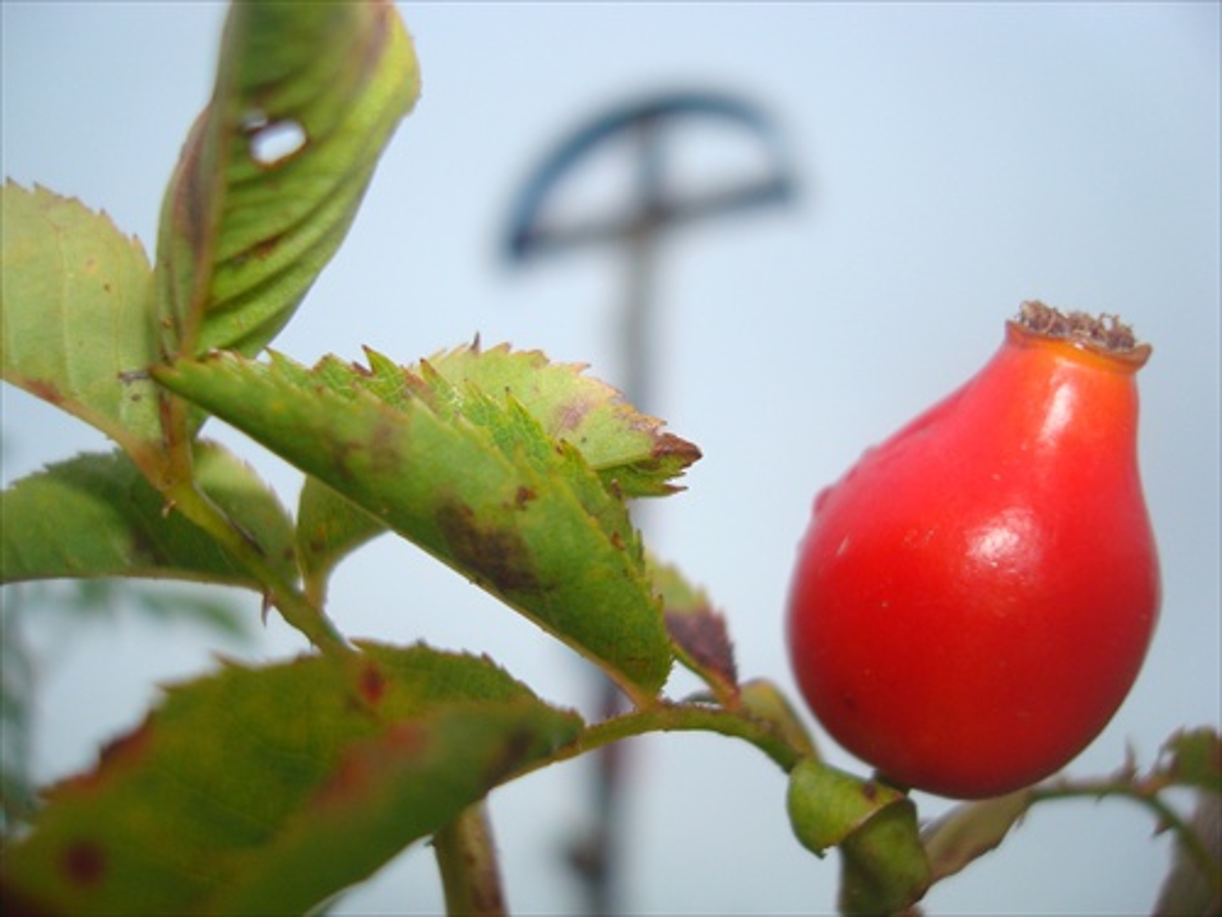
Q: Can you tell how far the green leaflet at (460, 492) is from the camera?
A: 7.5 centimetres
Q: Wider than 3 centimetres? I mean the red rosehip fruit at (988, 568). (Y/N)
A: N
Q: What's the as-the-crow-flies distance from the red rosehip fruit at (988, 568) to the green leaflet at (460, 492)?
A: 2.3 centimetres
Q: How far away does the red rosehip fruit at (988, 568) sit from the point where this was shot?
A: 8.5 centimetres
